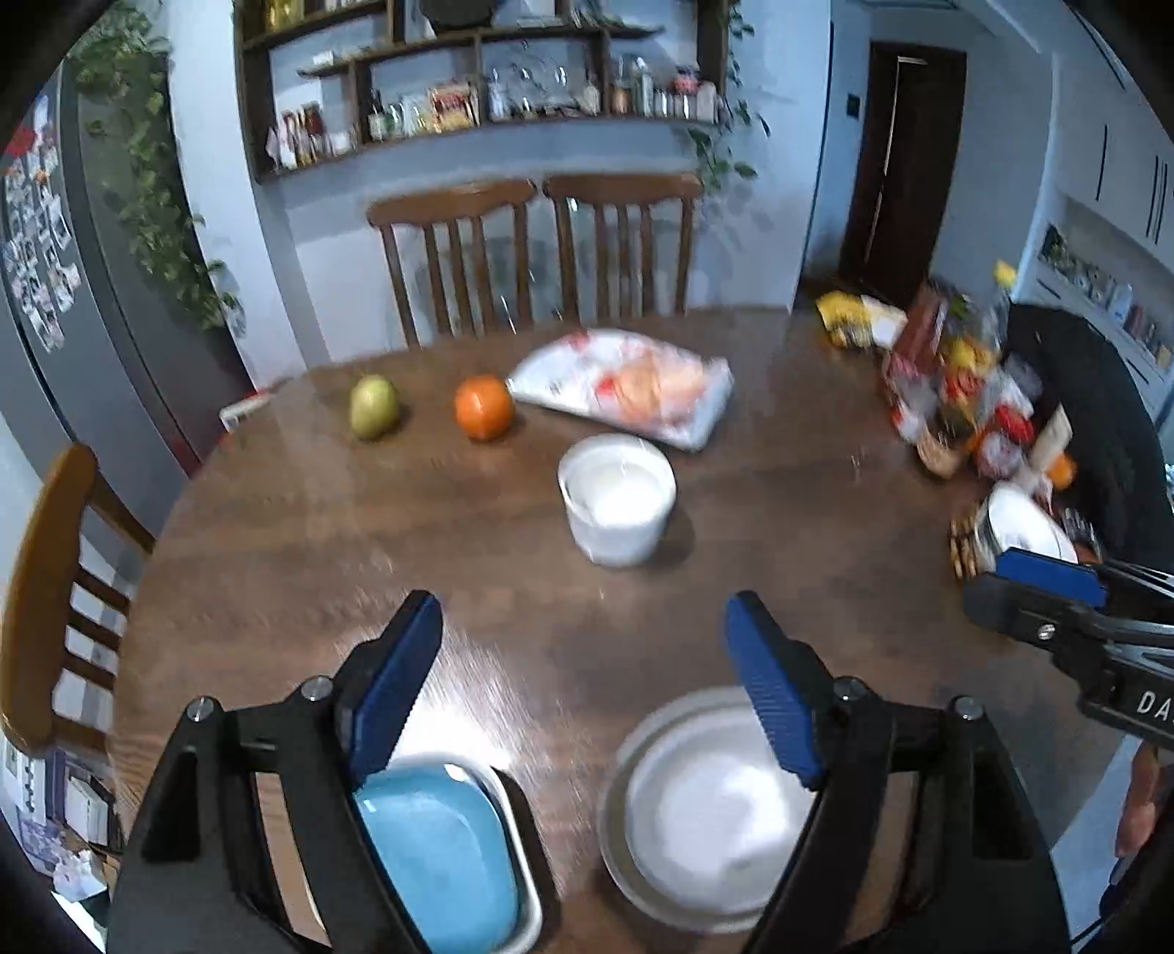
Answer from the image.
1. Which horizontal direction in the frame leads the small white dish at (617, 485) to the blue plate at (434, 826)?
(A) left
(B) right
A
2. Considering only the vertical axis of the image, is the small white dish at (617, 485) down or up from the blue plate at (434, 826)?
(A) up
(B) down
A
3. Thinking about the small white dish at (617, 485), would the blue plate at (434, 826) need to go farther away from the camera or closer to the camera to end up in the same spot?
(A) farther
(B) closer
A
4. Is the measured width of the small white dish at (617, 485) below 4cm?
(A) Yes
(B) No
B
